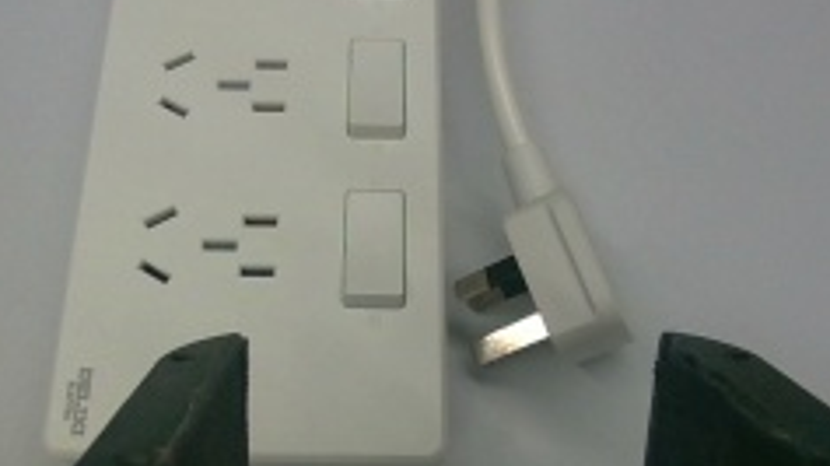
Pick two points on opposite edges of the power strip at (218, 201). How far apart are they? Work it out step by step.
Real size ≈ 8.5 cm
Opposite edges: (82, 201), (439, 201)
Size in the image = 439 - 82 = 357 px
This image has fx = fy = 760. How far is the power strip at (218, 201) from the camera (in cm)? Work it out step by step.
Depth = focal length · real size / size in the image = 760 · 8.5 / 357 = 18.1 cm
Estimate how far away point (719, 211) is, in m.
0.207
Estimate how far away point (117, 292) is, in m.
0.172
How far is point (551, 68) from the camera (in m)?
0.222
